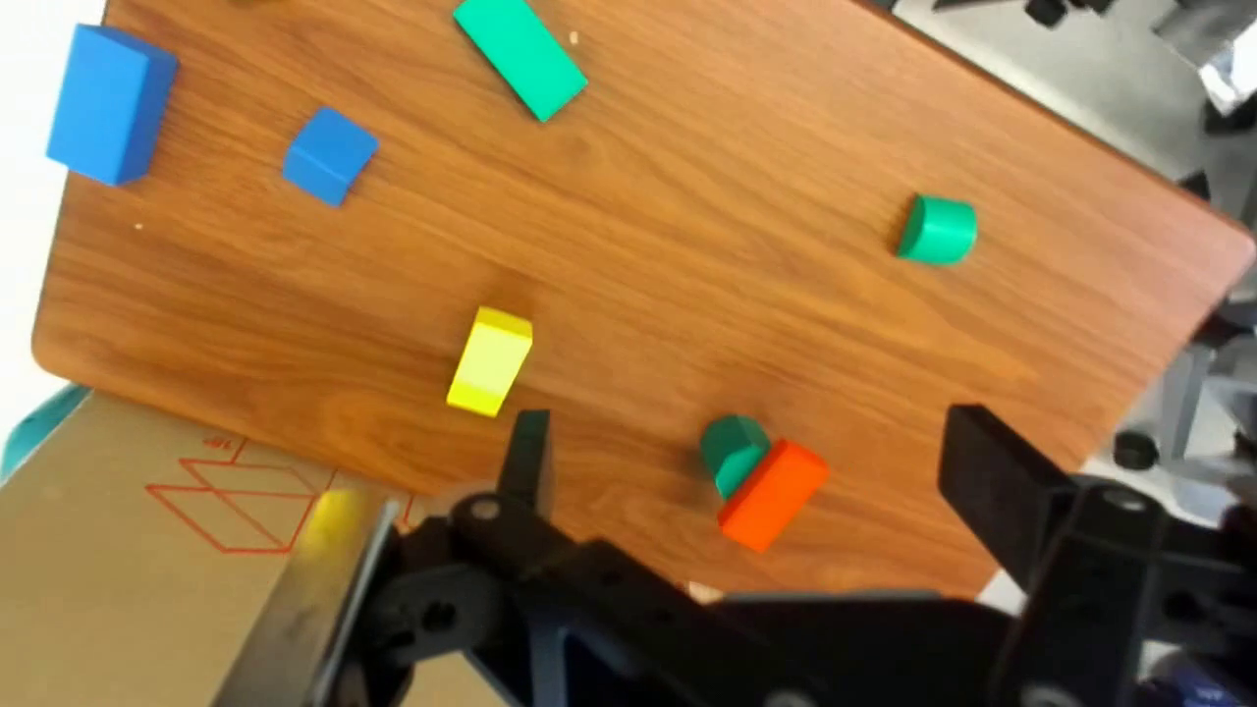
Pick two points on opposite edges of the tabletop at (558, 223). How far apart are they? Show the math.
Actual size ≈ 54.1 cm
Endpoints: (171, 98), (1128, 407)
Size in pixels = √((1128 − 171)² + (407 − 98)²) = 1006 px
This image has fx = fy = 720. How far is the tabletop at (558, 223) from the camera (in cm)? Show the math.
Depth = focal length × actual size / size in pixels = 720 × 54.1 / 1006 = 38.7 cm
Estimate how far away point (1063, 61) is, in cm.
112.1
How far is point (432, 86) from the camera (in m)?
0.33
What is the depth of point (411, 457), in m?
0.41
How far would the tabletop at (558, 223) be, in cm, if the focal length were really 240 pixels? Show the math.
Depth = focal length × actual size / size in pixels = 240 × 54.1 / 1006 = 12.9 cm
